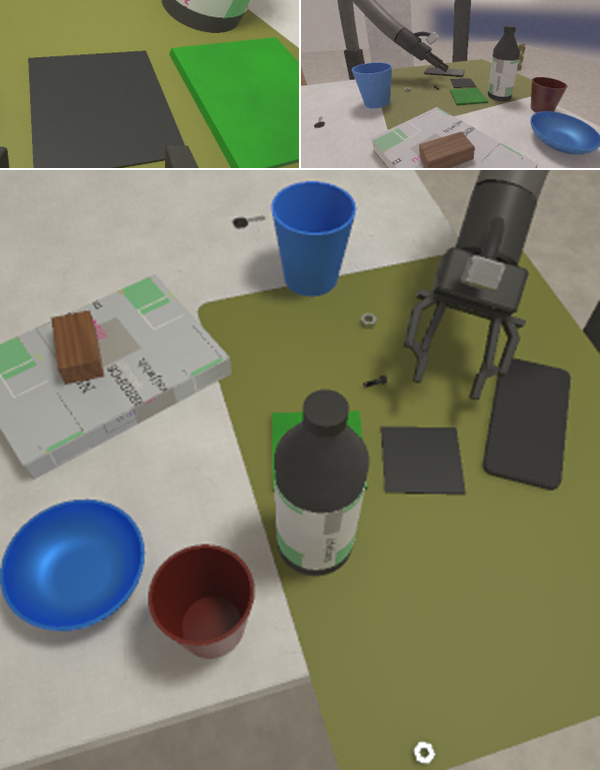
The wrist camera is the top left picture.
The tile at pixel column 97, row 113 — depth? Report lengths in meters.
~0.157 m
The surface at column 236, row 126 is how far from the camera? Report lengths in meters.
~0.169 m
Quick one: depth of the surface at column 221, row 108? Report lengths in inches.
~6.9 in
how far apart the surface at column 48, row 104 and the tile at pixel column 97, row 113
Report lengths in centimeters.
~2.7 cm
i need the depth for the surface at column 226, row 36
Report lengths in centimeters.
~23.3 cm
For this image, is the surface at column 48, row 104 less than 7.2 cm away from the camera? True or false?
False
